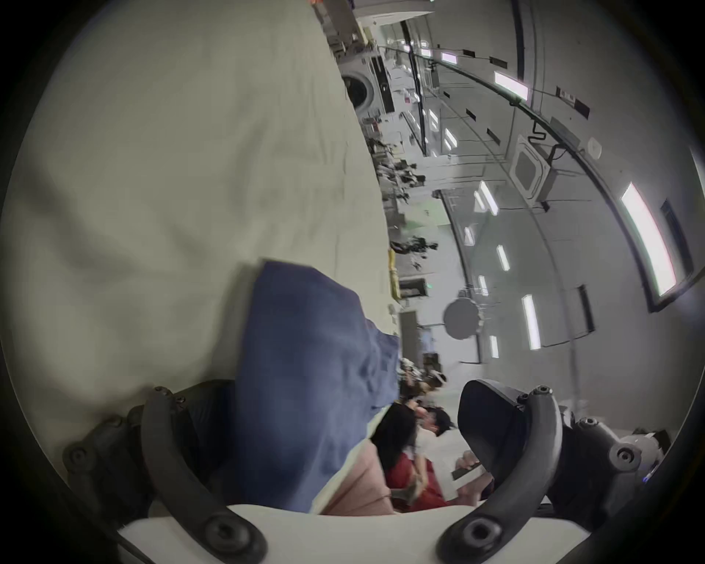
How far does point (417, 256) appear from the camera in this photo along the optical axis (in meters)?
4.857

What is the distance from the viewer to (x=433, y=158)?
20.631 feet

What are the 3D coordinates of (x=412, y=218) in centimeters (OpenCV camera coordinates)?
(170.8, -183.1, 562.1)

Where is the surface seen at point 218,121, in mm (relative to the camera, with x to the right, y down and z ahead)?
(-83, -99, 84)

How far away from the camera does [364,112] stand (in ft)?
4.754

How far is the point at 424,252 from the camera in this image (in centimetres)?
471.7

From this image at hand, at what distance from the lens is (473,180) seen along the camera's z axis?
6.504 meters

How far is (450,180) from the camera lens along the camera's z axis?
6.668 m

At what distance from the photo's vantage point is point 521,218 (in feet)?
18.162

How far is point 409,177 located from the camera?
4.645m

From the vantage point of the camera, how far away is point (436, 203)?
5.751m

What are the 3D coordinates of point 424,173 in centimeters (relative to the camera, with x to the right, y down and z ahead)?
(254.8, -388.2, 650.1)
